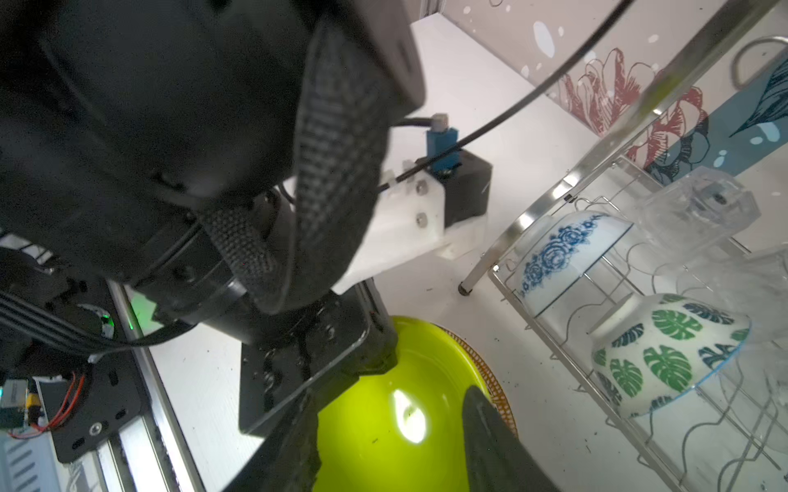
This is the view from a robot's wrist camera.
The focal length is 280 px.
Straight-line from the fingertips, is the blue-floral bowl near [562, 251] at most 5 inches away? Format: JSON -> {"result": false}
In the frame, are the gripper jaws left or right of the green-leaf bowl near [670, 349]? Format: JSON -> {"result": "left"}
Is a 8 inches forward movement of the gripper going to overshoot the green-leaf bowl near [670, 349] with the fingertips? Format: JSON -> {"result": true}
